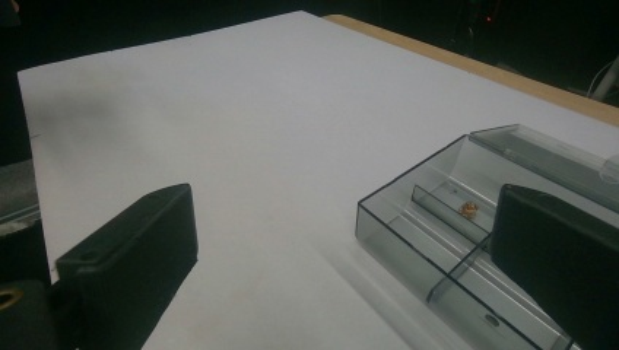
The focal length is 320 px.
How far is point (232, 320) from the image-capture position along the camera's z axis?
0.186 meters

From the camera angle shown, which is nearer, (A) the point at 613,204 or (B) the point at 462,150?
(A) the point at 613,204

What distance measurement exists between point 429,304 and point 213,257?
14.2cm

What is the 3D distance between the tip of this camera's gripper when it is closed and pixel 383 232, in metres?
0.086

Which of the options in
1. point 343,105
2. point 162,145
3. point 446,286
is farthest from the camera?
point 343,105

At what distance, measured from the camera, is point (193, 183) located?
0.276m

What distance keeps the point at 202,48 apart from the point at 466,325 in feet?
1.721

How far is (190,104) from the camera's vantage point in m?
0.381

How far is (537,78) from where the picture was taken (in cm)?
165.2

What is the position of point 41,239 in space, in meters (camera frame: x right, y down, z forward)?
(-0.219, 0.053, 0.258)

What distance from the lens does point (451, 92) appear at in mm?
397

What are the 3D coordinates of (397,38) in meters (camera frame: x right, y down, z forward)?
(0.168, -0.258, 0.599)

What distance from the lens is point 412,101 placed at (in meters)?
0.383

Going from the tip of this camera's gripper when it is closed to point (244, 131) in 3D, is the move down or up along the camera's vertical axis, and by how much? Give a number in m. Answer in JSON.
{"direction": "up", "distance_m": 0.052}

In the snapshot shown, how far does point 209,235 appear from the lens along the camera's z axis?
0.764 feet

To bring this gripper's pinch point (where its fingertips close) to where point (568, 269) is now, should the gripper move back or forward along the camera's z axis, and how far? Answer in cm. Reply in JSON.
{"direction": "back", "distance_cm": 4.5}

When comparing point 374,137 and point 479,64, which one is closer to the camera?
point 374,137

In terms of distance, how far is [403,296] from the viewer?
0.196 m

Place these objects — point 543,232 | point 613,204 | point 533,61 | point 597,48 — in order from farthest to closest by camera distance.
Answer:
point 533,61
point 597,48
point 613,204
point 543,232

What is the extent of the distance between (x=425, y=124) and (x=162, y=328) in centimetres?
30.2

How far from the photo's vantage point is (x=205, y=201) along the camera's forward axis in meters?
0.258

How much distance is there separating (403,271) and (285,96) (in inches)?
10.65

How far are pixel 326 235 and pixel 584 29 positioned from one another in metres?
1.865

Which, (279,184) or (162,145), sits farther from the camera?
(162,145)

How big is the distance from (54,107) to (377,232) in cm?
41.0

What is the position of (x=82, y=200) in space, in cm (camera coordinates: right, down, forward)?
(-18.7, 2.1, 26.0)

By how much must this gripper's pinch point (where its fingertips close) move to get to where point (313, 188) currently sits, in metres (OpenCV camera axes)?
(-0.005, 0.005, 0.157)
